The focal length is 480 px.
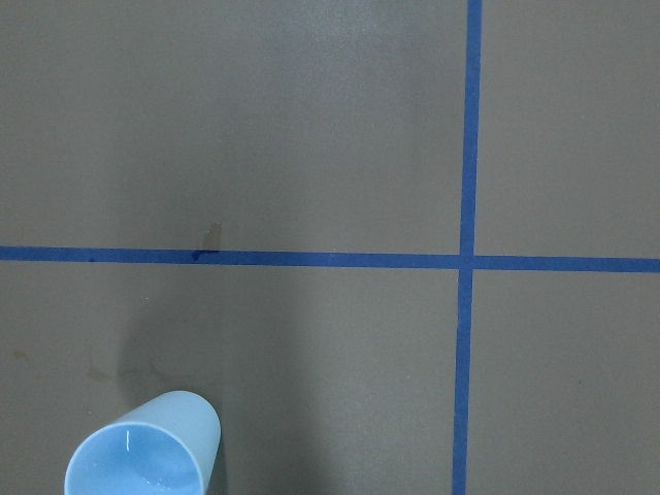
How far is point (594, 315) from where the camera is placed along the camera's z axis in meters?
0.334

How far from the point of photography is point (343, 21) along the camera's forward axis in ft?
1.072

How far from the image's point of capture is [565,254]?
0.332 m

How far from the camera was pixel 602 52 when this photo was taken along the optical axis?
325mm

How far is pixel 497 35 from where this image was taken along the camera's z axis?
32.6 centimetres

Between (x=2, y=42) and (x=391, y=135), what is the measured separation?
0.917 ft

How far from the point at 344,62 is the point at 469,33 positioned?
0.088 m

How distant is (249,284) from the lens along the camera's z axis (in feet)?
1.103

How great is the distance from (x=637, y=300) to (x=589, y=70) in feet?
0.537

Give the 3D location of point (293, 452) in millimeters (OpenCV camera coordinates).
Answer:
(-26, 148, 342)

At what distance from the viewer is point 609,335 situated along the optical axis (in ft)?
1.098

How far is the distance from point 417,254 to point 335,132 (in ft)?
0.335

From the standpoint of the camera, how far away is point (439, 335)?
33.6cm

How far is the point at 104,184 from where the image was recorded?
1.097ft

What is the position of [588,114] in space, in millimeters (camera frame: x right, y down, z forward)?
(178, -90, 327)

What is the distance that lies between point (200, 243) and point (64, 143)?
11.8cm

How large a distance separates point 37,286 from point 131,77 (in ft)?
0.531

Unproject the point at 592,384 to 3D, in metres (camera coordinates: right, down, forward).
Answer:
(0.186, 0.098, 0.336)
